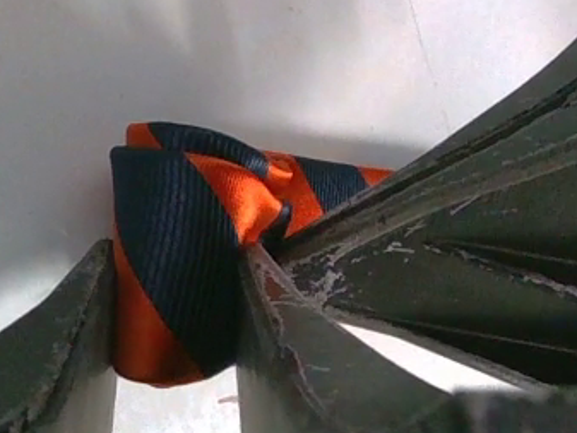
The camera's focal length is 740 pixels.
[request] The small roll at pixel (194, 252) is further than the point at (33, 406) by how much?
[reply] 5.5 cm
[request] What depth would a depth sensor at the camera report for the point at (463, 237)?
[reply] 15.3 cm
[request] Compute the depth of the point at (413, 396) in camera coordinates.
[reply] 7.8 cm
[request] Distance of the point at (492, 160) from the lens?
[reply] 14.5 cm
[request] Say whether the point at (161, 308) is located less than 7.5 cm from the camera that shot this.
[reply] no
